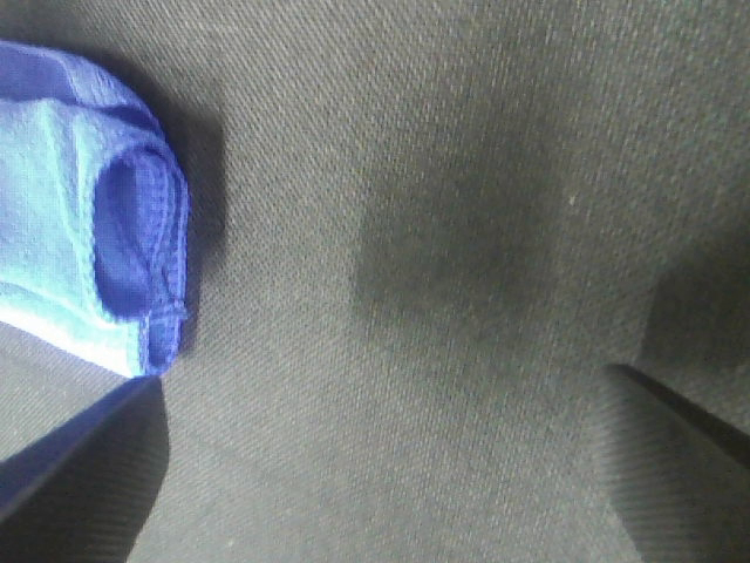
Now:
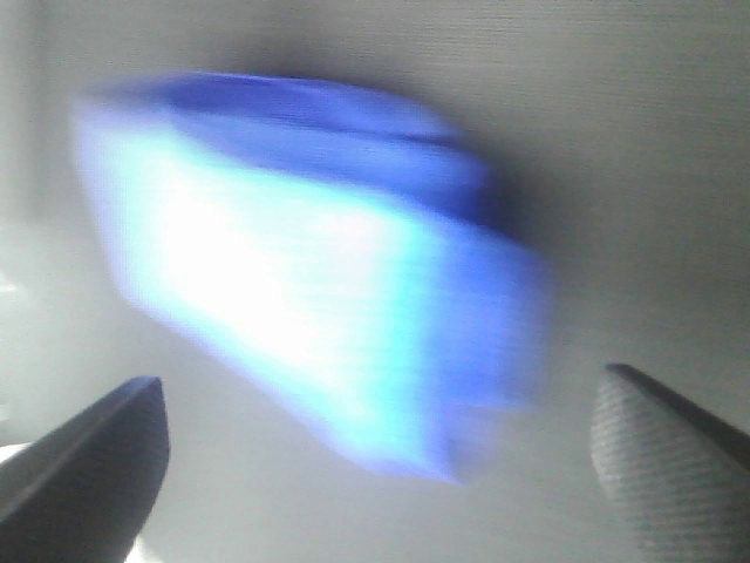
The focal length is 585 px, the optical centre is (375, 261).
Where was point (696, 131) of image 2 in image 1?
[365, 101]
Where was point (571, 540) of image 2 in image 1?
[294, 530]
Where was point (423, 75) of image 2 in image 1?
[93, 28]
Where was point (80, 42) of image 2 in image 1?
out of view
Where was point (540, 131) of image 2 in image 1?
[222, 98]
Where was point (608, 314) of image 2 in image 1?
[305, 296]
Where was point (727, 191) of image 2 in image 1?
[395, 164]
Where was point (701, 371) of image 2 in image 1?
[389, 347]
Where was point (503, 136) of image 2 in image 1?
[186, 103]
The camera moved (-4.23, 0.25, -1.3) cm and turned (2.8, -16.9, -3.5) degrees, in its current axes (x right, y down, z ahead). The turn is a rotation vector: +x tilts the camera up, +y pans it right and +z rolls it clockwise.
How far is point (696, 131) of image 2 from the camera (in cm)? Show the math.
Match in image 1: (365, 101)
Lens distortion: small
Corrected for the turn = (365, 101) rotated by (-2.8, 16.9, 3.5) degrees = (550, 131)
Parallax in x = 550 − 696 = -146 px
Pixels from centre = 550 − 375 = 175 px
Depth = (focal length × move right − pixels from centre × move ahead) ÷ parallax = (585 × (-4.23) − 175 × (-1.3)) ÷ (-146) = (-2474.55 − (-227.5)) ÷ (-146) = -2247.05 ÷ (-146) = 15.4 cm
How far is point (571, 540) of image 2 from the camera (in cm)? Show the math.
Match in image 1: (294, 530)
Lens distortion: small
Corrected for the turn = (294, 530) rotated by (-2.8, 16.9, 3.5) degrees = (450, 565)
Parallax in x = 450 − 571 = -121 px
Pixels from centre = 450 − 375 = 75 px
Depth = (focal length × move right − pixels from centre × move ahead) ÷ parallax = (585 × (-4.23) − 75 × (-1.3)) ÷ (-121) = (-2474.55 − (-97.5)) ÷ (-121) = -2377.05 ÷ (-121) = 19.6 cm
